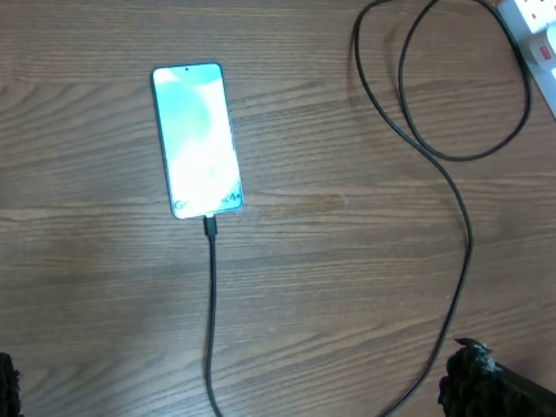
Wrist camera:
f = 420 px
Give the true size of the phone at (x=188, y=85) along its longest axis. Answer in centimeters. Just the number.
15.6
